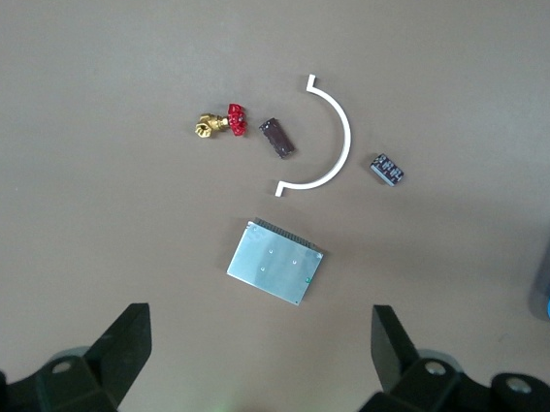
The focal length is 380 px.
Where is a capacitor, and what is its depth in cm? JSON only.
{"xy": [276, 138], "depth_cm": 59.1}
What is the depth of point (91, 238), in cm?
66.4
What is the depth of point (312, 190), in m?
0.623
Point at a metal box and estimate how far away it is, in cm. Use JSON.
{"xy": [275, 263], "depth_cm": 60.7}
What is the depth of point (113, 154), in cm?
63.8
